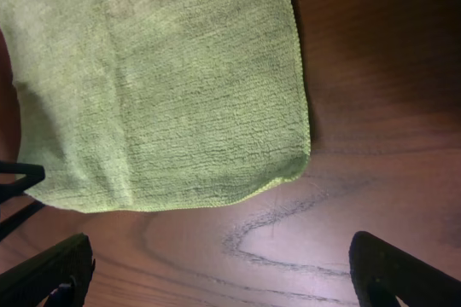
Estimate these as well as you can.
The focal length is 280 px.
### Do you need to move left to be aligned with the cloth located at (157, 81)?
yes

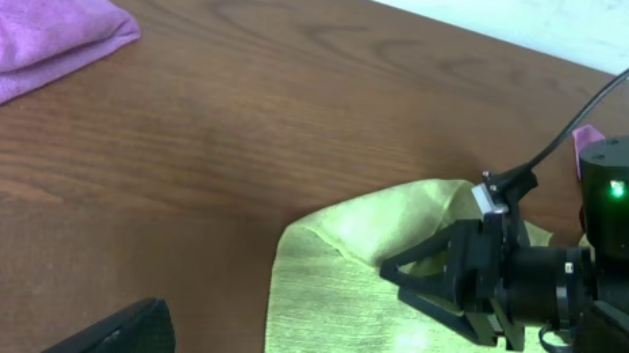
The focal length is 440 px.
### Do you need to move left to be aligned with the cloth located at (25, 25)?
yes

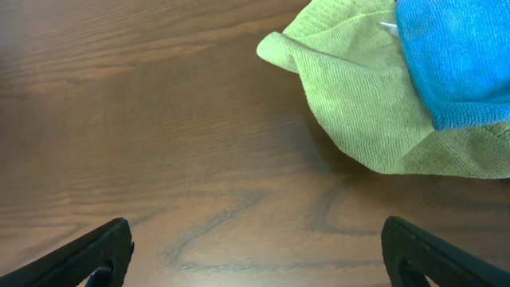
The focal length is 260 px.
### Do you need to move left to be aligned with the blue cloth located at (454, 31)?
no

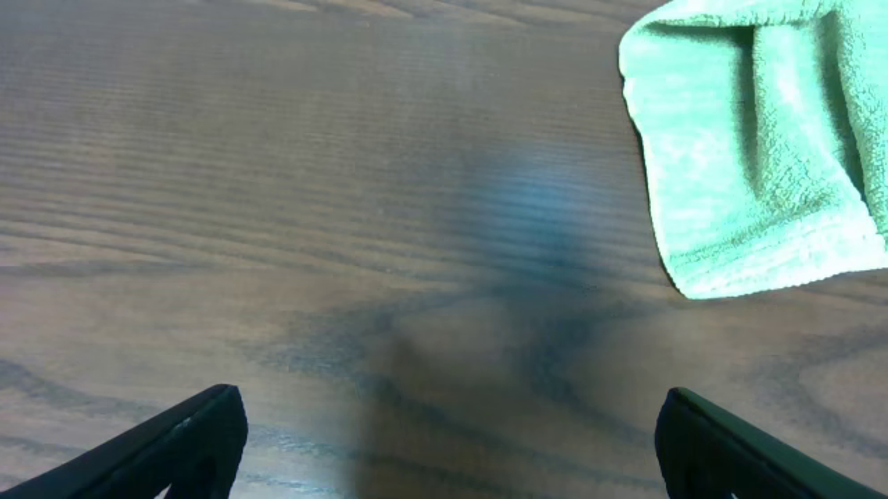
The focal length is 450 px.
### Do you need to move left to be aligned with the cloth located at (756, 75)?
no

